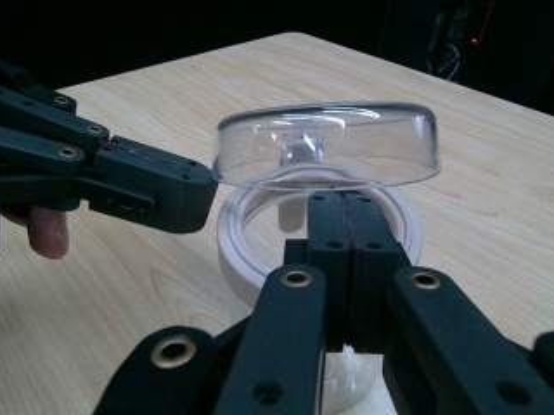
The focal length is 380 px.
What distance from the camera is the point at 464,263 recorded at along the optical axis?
24.8cm

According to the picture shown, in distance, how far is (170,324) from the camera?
217 millimetres

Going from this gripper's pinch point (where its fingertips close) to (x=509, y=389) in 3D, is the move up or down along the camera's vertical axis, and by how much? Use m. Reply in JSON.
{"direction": "down", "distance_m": 0.017}

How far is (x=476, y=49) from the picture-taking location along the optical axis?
1.644 meters

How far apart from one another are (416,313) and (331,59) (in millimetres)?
550

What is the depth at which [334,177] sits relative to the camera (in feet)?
0.369

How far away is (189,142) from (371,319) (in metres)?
0.322

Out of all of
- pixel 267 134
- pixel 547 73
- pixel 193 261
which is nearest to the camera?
pixel 267 134

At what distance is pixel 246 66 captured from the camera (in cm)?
52.7

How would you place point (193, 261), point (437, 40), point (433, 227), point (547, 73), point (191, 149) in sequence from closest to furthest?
point (193, 261) < point (433, 227) < point (191, 149) < point (547, 73) < point (437, 40)

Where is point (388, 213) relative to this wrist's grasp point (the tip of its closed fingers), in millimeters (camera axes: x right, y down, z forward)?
(27, -4, 37)

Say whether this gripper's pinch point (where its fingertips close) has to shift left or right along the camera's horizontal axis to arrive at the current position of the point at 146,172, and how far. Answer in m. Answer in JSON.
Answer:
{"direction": "left", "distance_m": 0.060}

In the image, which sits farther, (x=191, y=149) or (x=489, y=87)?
(x=489, y=87)

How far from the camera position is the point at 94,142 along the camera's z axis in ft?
0.458

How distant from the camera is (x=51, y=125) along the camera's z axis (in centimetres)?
14.0

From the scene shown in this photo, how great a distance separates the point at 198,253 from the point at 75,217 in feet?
0.334

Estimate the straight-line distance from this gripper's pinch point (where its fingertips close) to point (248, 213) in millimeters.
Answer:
57

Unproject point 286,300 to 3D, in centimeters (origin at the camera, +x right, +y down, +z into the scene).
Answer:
(0.2, 1.6, 6.6)

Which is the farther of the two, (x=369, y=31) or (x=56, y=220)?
(x=369, y=31)

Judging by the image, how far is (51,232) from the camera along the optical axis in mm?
151

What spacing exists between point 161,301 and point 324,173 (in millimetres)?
157

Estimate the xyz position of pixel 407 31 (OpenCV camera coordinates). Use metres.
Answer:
(0.510, -0.686, 1.425)

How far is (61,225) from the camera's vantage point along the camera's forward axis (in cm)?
15.4

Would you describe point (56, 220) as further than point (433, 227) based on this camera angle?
No

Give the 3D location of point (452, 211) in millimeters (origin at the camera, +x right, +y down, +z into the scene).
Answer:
(141, 3, 290)

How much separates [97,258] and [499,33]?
5.802 feet

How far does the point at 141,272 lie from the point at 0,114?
132 mm
